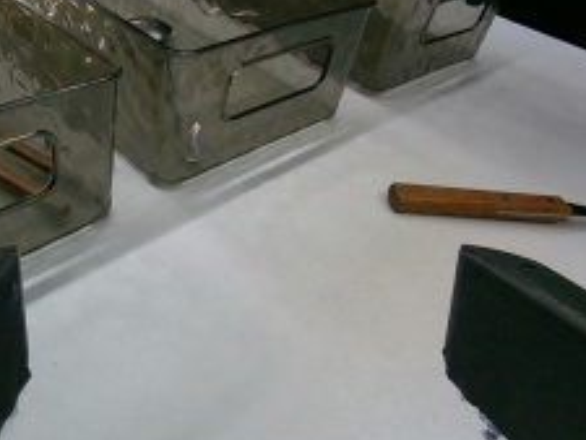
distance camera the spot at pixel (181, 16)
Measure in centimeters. 45.0 cm.
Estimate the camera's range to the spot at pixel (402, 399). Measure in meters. I'd say 0.227 m.
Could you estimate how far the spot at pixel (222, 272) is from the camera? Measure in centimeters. Close to 25.5 cm.
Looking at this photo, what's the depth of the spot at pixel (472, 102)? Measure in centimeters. Somewhere near 44.6 cm.
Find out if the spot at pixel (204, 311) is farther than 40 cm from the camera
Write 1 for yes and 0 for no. 0
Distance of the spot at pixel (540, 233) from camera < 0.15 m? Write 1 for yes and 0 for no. 0
